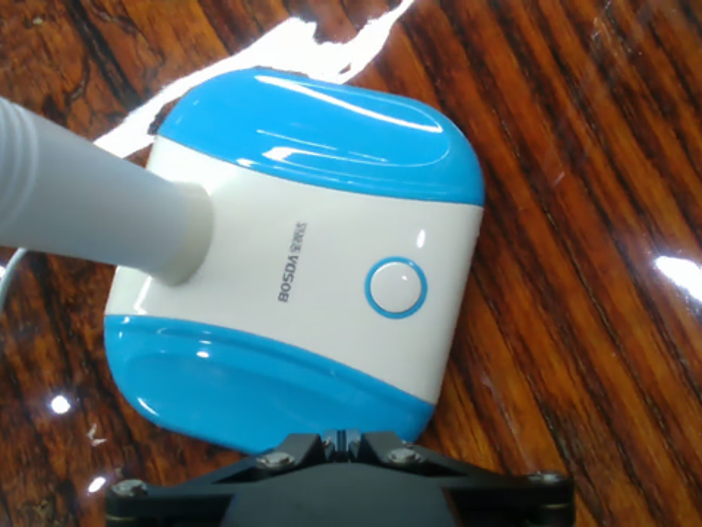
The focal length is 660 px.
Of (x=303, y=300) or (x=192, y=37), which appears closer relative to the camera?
(x=303, y=300)

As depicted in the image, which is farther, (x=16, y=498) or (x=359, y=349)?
(x=16, y=498)

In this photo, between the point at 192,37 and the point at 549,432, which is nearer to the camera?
the point at 549,432

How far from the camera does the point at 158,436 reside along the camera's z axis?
32.0cm

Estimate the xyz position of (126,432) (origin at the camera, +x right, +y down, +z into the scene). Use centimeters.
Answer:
(-10.9, 8.2, 32.2)

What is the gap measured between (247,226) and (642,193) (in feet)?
0.592

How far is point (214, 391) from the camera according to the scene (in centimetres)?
28.8

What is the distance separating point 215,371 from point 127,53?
0.575 feet

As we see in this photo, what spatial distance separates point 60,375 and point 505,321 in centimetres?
21.8

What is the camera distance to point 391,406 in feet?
0.924

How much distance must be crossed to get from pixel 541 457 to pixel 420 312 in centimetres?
8.5

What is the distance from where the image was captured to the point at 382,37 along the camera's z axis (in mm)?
327

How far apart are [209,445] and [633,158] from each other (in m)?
0.240

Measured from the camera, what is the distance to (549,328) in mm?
302

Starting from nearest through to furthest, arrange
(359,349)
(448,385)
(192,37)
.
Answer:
(359,349) → (448,385) → (192,37)

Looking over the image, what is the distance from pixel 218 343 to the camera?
0.939 feet

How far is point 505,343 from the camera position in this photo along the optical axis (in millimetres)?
304

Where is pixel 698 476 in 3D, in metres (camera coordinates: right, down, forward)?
(0.149, 0.091, 0.285)

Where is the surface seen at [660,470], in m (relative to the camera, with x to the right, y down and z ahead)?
(0.134, 0.089, 0.288)

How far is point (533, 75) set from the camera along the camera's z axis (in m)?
0.316

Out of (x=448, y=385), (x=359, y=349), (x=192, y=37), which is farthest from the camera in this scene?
(x=192, y=37)

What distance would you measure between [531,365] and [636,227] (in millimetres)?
79

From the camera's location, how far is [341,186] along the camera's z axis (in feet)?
0.953
